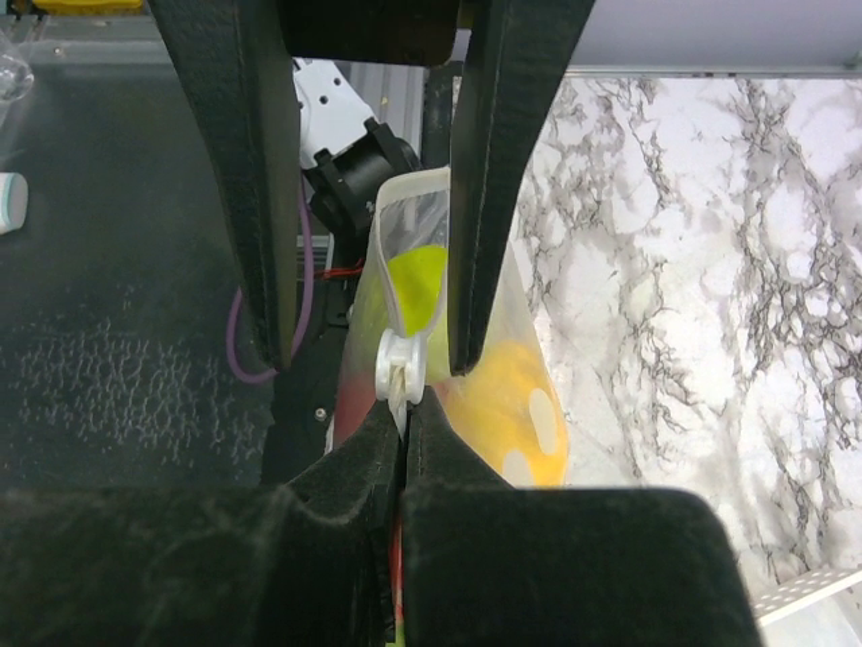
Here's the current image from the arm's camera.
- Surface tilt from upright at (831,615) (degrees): 88
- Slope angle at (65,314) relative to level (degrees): 0
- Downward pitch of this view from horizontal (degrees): 67
